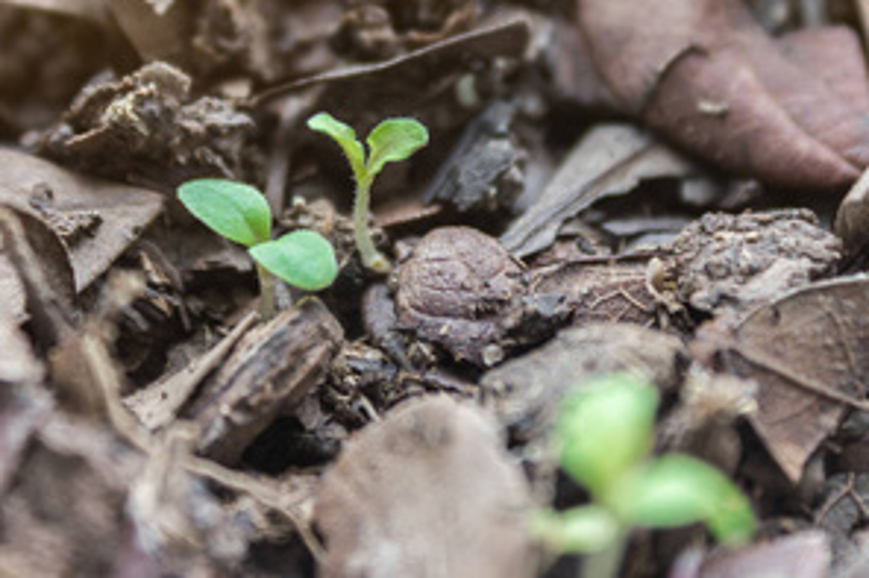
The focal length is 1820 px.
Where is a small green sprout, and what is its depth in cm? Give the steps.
Pixel: (371, 168)
Edge pixels: (368, 268), (380, 124)
Span in pixels = sqrt((380 - 368)**2 + (268 - 124)**2) = 144 px
Physical span ~ 1.8 cm
Distance from the camera = focal length * physical span / span in pixels = 1820 * 1.8 / 144 = 22.8 cm
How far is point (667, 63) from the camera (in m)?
0.250
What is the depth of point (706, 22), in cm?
25.2
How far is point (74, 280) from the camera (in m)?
0.223
